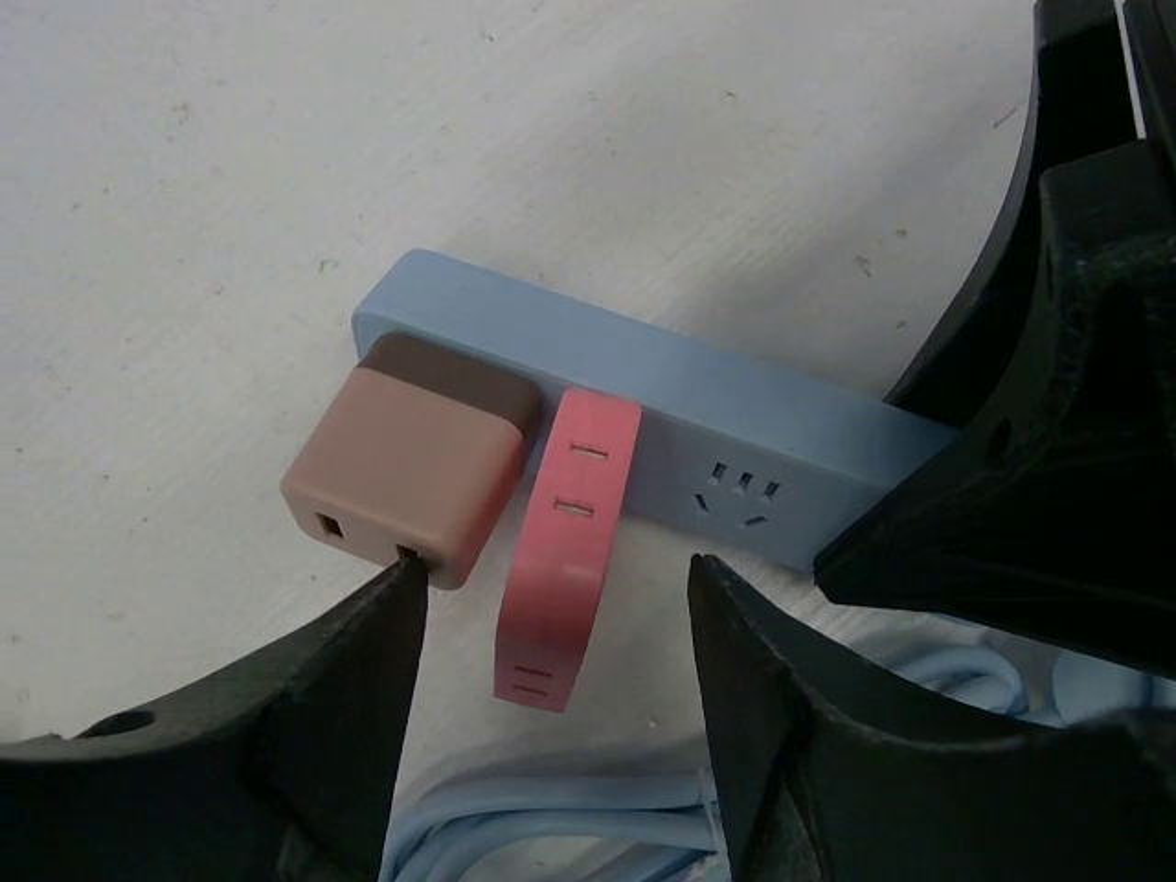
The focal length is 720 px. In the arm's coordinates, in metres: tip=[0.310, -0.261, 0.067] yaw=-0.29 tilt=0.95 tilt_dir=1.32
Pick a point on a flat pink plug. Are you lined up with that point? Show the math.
Flat pink plug: at (565, 552)
Going straight down, the gripper lands at: (560, 565)
Error right in the image ≈ 0.003 m
Error up in the image ≈ 0.003 m
Image right, in the arm's axes = (cos(yaw), sin(yaw)) = (cos(-0.29), sin(-0.29)) = (0.958, -0.286)
Image up, in the arm's axes = (-sin(yaw), cos(yaw)) = (0.286, 0.958)
Move = error right * image right + error up * image up = 0.003 * (0.958, -0.286) + 0.003 * (0.286, 0.958) = (0.004, 0.002) m
New position = tip + move = (0.310, -0.261) + (0.004, 0.002) = (0.314, -0.259) m
Length of the move = sqrt(0.004^2 + 0.002^2) = 0.004 m
Lined up (within 0.02 m)? 0.004 < 0.02, so yes
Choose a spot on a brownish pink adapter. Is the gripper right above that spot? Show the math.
Brownish pink adapter: at (410, 469)
Going straight down, the gripper lands at: (560, 565)
Error right in the image ≈ -0.030 m
Error up in the image ≈ 0.019 m
Image right, in the arm's axes = (cos(yaw), sin(yaw)) = (cos(-0.29), sin(-0.29)) = (0.958, -0.286)
Image up, in the arm's axes = (-sin(yaw), cos(yaw)) = (0.286, 0.958)
Move = error right * image right + error up * image up = -0.030 * (0.958, -0.286) + 0.019 * (0.286, 0.958) = (-0.023, 0.027) m
New position = tip + move = (0.310, -0.261) + (-0.023, 0.027) = (0.287, -0.234) m
Length of the move = sqrt((-0.023)^2 + 0.027^2) = 0.035 m
Lined up (within 0.02 m)? 0.035 >= 0.02, so no
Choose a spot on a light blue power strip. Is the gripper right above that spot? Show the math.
Light blue power strip: at (735, 434)
Going straight down, the gripper lands at: (560, 565)
Error right in the image ≈ 0.038 m
Error up in the image ≈ 0.028 m
Image right, in the arm's axes = (cos(yaw), sin(yaw)) = (cos(-0.29), sin(-0.29)) = (0.958, -0.286)
Image up, in the arm's axes = (-sin(yaw), cos(yaw)) = (0.286, 0.958)
Move = error right * image right + error up * image up = 0.038 * (0.958, -0.286) + 0.028 * (0.286, 0.958) = (0.044, 0.016) m
New position = tip + move = (0.310, -0.261) + (0.044, 0.016) = (0.354, -0.245) m
Length of the move = sqrt(0.044^2 + 0.016^2) = 0.047 m
Lined up (within 0.02 m)? 0.047 >= 0.02, so no
